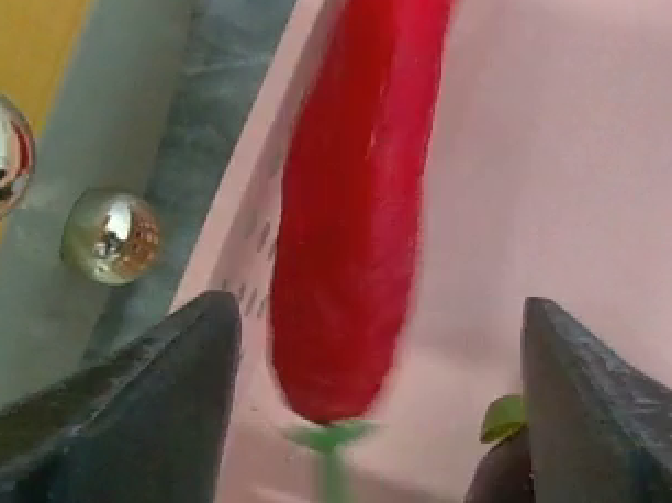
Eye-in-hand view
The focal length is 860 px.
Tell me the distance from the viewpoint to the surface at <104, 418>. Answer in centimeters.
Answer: Somewhere near 9.2 cm.
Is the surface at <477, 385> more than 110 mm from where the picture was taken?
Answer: Yes.
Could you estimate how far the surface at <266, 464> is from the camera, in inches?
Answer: 9.9 in from the camera.
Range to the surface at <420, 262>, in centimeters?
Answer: 25.5 cm, roughly.
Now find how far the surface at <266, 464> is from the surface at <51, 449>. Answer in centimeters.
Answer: I'd say 17.4 cm.
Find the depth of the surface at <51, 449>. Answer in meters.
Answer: Depth: 0.082 m.
